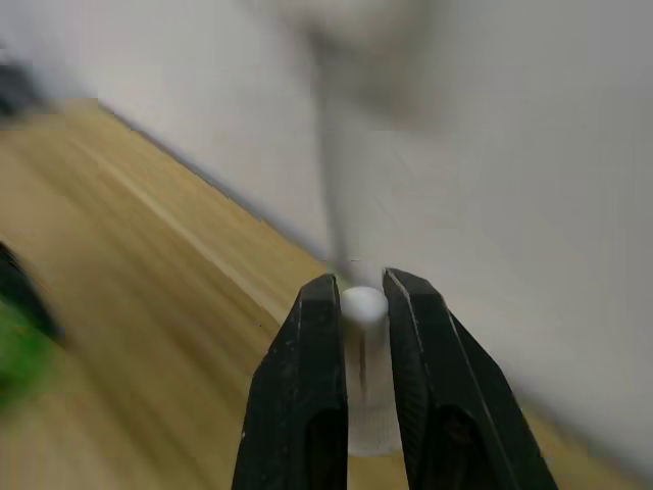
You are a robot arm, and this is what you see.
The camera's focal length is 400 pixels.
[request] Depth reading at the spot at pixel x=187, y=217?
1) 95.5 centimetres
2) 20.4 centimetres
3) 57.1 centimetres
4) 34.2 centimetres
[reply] 4)
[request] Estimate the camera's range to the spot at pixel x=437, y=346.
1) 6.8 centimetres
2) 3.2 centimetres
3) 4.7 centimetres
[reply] 1)
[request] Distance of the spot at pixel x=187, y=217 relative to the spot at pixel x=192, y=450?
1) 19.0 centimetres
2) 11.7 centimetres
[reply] 1)
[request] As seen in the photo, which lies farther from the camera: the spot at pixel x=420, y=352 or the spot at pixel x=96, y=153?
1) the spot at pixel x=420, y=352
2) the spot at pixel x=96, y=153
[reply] 2)
